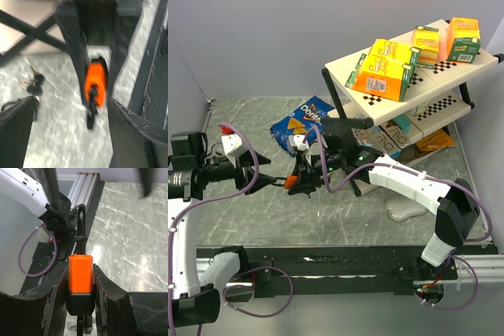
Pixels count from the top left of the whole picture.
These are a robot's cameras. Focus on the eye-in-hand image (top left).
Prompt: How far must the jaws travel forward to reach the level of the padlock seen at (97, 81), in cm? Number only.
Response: 3.4

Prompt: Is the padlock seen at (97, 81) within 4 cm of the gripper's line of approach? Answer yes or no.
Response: yes

